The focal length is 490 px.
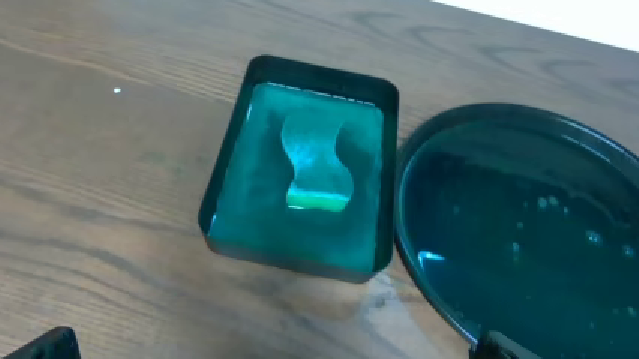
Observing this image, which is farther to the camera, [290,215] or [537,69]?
[537,69]

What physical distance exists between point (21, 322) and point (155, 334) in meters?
0.117

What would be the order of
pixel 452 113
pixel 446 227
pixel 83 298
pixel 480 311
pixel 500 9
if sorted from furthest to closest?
pixel 500 9
pixel 452 113
pixel 446 227
pixel 480 311
pixel 83 298

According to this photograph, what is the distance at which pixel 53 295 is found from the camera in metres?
0.423

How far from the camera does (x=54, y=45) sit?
2.002 feet

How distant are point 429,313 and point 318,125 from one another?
0.232 metres

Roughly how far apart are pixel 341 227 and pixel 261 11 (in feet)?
1.259

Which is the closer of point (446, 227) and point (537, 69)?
point (446, 227)

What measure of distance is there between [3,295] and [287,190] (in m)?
0.291

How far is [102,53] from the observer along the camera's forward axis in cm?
61.8

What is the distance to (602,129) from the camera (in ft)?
2.259

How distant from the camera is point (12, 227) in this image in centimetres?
45.3

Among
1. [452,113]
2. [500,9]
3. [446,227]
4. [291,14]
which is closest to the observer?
[446,227]

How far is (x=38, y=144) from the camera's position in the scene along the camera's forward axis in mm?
515

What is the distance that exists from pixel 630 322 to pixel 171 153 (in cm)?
50.7

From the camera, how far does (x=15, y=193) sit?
0.475m

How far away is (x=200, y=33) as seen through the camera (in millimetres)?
673

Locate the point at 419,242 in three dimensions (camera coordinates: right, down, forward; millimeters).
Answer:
(103, 66, 524)

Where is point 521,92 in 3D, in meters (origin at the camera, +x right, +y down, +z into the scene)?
(0.280, -0.122, 0.708)

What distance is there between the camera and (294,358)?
432 millimetres

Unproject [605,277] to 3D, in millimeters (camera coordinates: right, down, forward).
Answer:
(299, 103, 537)

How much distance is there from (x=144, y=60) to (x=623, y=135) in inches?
25.43

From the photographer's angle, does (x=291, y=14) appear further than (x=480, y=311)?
Yes
